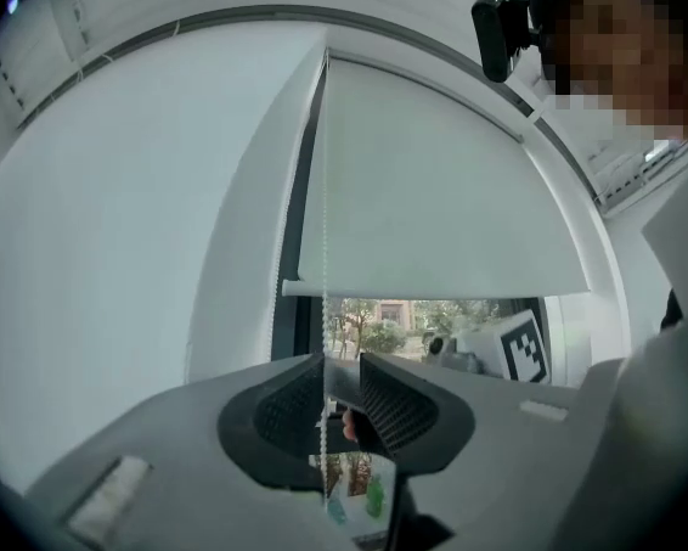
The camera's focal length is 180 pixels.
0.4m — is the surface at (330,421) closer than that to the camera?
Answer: yes
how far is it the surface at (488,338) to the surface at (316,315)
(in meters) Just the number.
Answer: 0.265
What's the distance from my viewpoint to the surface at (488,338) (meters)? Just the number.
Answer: 0.112
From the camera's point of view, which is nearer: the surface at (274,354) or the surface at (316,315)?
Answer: surface at (274,354)
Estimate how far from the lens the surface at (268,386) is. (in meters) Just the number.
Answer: 0.064
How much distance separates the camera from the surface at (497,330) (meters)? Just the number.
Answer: 0.107
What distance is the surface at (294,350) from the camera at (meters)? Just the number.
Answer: 0.298
